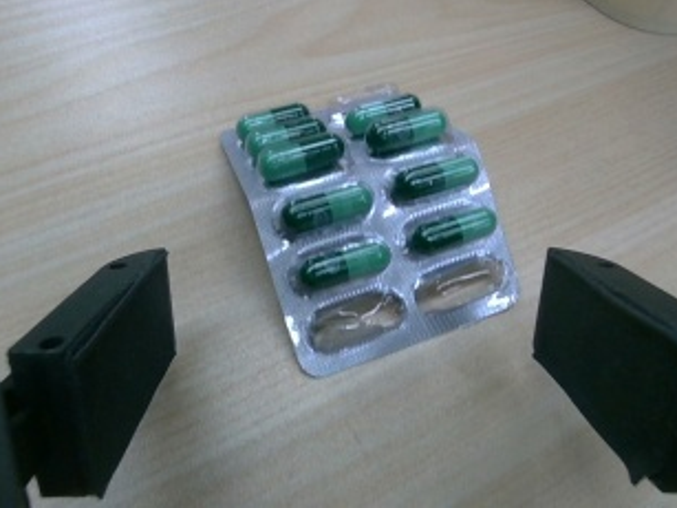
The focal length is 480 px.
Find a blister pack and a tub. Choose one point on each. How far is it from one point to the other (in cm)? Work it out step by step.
Blister pack: pixel (371, 219), depth ≈ 11.1 cm
Tub: pixel (667, 1), depth ≈ 17.2 cm
Difference across the image ≈ 14.0 cm
Depth difference = 17.2 - 11.1 = 6.1 cm
Straight-line distance = sqrt(difference across the image^2 + depth difference^2) = sqrt(14.0^2 + 6.1^2) = 15.3 cm
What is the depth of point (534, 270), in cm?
12.6
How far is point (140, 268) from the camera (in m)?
0.082
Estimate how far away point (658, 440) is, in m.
0.067
